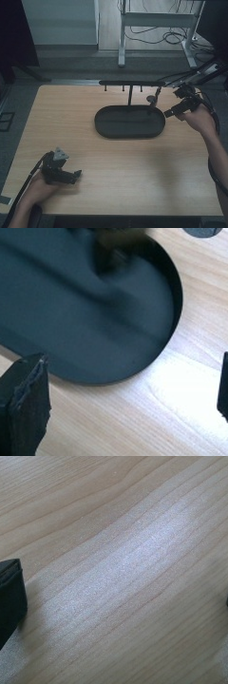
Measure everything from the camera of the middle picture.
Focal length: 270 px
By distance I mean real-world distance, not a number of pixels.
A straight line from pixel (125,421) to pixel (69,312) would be 11 cm long.
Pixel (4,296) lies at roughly 27 cm from the camera.
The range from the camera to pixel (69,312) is 27 cm.
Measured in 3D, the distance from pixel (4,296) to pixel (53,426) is 13 cm.
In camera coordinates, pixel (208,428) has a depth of 24 cm.
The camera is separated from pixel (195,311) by 27 cm.
